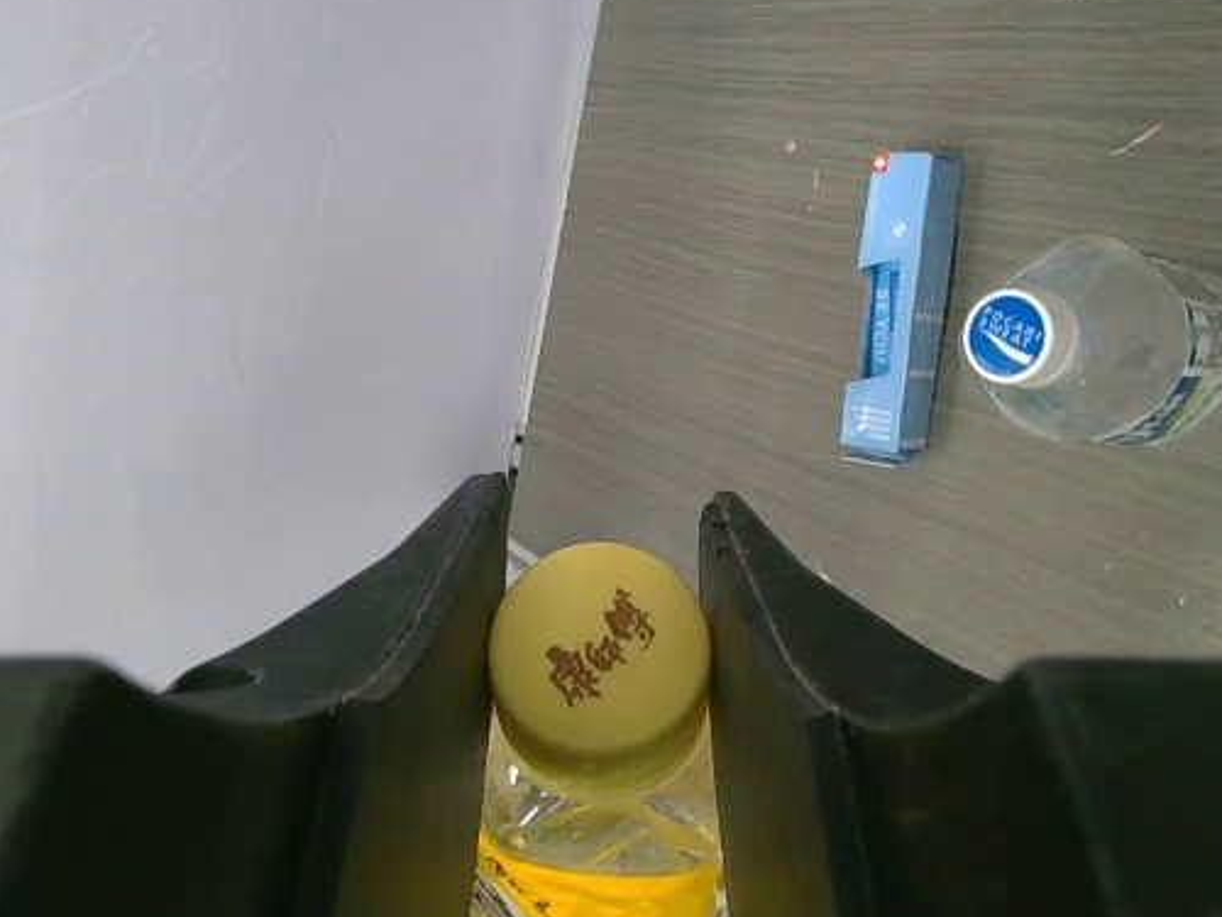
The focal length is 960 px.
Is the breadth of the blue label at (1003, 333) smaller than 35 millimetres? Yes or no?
yes

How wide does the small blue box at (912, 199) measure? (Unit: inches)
1.5 inches

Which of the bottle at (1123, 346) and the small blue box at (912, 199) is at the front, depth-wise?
the bottle

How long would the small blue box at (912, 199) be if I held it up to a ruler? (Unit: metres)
0.164 metres

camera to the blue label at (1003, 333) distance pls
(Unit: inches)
11.5 inches

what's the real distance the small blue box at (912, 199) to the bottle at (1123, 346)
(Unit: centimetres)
22.3 centimetres

